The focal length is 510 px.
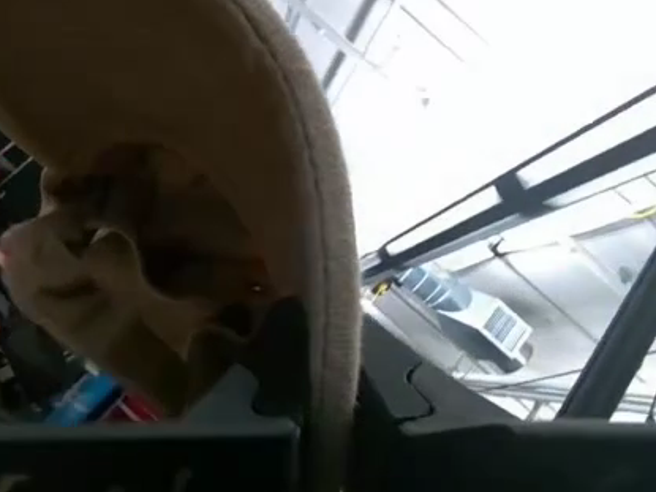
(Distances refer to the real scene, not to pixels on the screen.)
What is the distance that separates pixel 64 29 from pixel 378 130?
3.348 metres

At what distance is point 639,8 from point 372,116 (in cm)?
157.1

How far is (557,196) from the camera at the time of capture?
5.389ft

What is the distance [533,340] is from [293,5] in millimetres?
2693

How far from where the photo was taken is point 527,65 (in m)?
2.472

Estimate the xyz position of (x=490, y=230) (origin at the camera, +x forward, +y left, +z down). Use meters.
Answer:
(2.075, -0.625, -0.063)

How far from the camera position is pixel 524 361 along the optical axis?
3.366 m

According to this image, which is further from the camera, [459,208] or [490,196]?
[459,208]

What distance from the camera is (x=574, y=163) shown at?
5.042 feet

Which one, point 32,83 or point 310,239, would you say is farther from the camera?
point 32,83

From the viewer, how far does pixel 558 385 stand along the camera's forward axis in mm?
3525

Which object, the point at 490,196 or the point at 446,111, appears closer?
the point at 490,196

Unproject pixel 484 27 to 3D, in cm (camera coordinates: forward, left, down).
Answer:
(249.3, -73.3, -103.5)

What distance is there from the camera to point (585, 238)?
9.127ft

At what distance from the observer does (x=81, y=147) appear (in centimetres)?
15.1

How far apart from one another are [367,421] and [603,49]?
256.3 cm

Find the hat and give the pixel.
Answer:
(231,184)

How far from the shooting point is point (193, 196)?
0.147 metres
